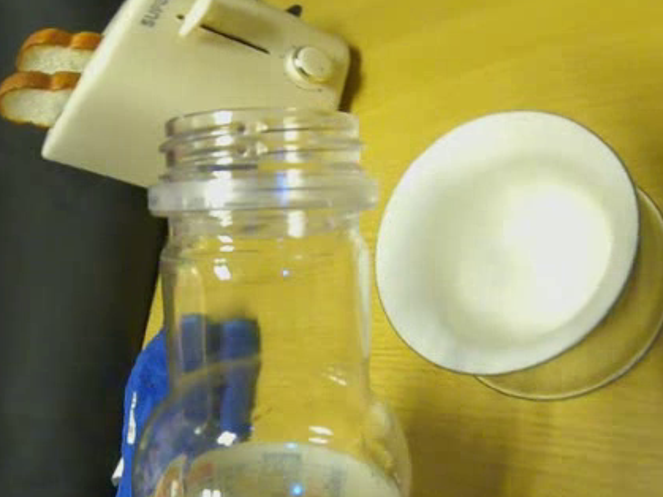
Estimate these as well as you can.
1. Estimate the camera's range to the bottle @ column 269, row 437. A rough figure will do.
Approximately 8 centimetres.
2. Based on this photo, what's the distance between the bottle @ column 269, row 437 and the point at column 591, row 436? A rough figure will do.
Approximately 12 centimetres.
3. Could you work out the distance between the point at column 184, row 60 and the point at column 564, row 344? A rough figure will do.
Approximately 24 centimetres.
4. Compare the point at column 268, row 130 with the point at column 184, row 60: which one is closer to the camera?
The point at column 268, row 130.
